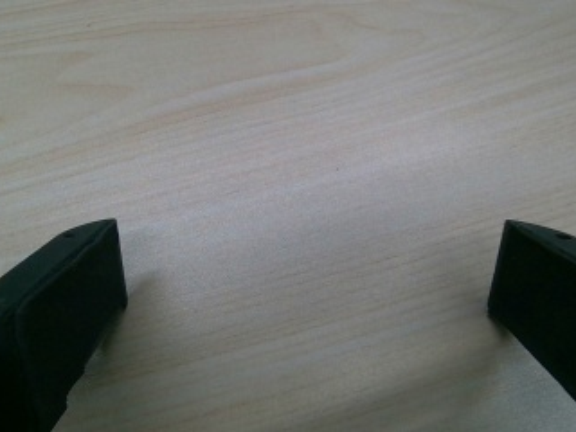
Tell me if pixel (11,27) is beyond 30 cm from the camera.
No
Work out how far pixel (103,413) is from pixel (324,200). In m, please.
0.079 m
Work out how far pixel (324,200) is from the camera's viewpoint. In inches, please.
4.6 in
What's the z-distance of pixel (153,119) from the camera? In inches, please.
5.0 in
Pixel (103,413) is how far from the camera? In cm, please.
9.1 cm
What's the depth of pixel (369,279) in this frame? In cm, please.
10.6 cm
